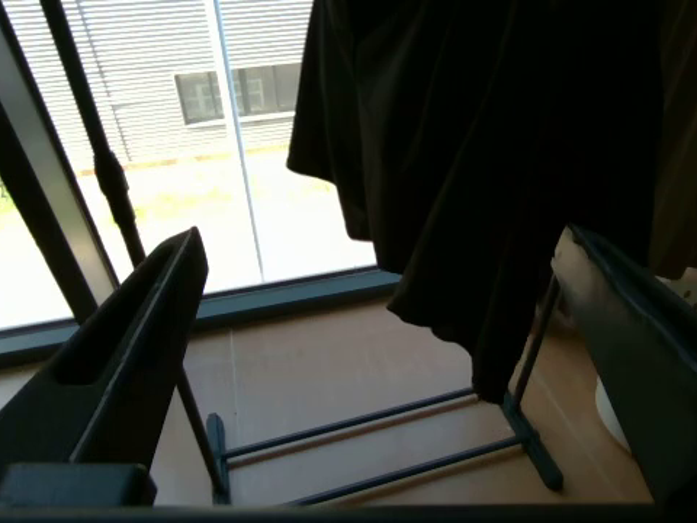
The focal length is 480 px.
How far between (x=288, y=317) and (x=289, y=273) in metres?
0.150

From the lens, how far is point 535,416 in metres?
1.284

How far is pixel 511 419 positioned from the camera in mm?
1260

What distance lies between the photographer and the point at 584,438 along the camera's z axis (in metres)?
1.235

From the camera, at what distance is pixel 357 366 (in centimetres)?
143.1

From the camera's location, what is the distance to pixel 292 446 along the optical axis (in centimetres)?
121.7

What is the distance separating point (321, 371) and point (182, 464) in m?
0.452

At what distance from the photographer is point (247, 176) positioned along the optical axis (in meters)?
1.349

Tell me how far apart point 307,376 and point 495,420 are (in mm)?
548

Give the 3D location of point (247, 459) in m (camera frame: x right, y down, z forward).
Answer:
(-0.258, 0.503, 1.186)

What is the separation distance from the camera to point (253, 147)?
129.7 centimetres

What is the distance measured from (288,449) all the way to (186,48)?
102.8 cm

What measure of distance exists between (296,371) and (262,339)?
0.608ft

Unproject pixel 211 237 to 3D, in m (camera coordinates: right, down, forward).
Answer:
(-0.428, -0.075, 1.458)

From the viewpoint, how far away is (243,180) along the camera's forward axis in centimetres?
135.7

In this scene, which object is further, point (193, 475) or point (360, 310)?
point (360, 310)

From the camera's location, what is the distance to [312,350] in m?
1.484

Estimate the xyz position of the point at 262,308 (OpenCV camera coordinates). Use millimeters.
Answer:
(-286, 155, 1546)

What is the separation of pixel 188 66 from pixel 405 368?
40.19 inches
